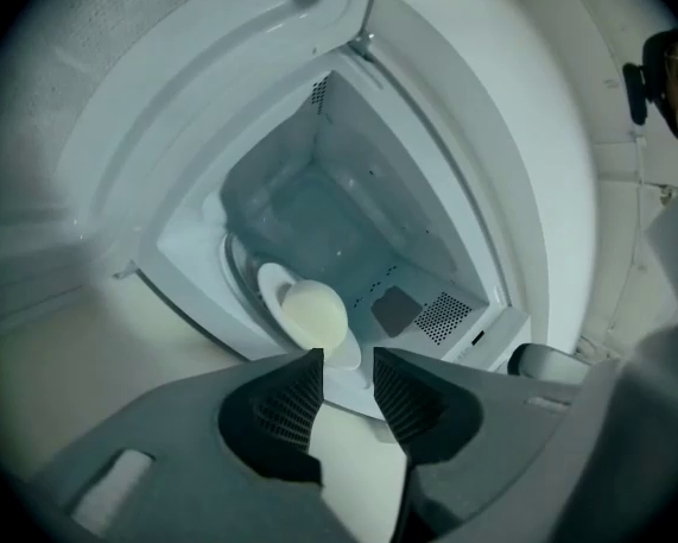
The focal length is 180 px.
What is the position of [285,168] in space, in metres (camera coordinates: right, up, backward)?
(-0.093, 0.174, -0.274)

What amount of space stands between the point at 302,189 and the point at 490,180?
0.671 metres

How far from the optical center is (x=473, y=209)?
130mm

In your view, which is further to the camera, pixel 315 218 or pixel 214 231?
pixel 315 218

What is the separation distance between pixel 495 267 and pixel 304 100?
0.240 metres

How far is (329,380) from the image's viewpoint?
0.162 meters

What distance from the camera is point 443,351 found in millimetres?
187

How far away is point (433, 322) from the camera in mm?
223

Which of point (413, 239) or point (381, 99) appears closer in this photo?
point (381, 99)

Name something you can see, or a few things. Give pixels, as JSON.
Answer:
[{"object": "plate", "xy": [272, 286]}]

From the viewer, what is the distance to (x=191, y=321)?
13.1cm

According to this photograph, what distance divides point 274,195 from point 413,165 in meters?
0.278

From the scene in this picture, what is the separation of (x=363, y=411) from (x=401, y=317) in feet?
0.484

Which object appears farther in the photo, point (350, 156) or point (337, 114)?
point (350, 156)

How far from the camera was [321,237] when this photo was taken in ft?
1.249

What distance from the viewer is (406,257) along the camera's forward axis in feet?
1.173

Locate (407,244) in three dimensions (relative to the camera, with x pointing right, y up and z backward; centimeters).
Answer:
(12.9, 5.1, -32.0)

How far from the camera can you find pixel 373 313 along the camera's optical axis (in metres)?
0.332
